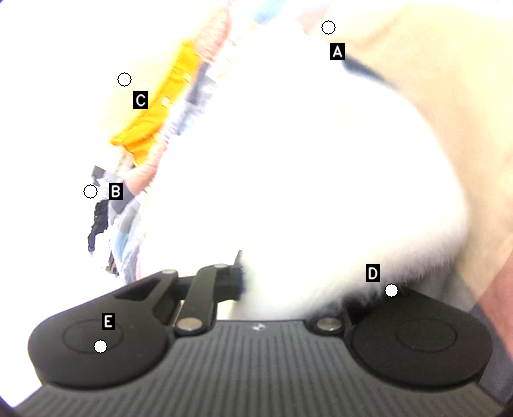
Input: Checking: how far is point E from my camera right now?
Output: Roughly 3.8 centimeters from the viewpoint.
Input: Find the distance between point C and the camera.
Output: About 102.3 centimeters.
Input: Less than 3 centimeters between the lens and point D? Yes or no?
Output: no
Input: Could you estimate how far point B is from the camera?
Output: About 144.7 centimeters from the camera.
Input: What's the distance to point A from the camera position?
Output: Roughly 36.2 centimeters.
